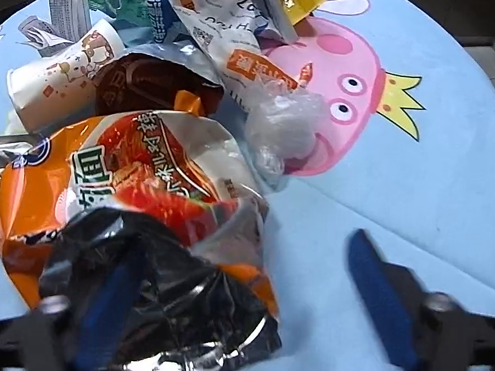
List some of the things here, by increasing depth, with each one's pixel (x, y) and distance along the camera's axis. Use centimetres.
1. white paper cup: [44, 93]; 16.6 cm
2. crumpled clear plastic bag: [282, 123]; 17.1 cm
3. brown plastic wrapper: [179, 76]; 18.0 cm

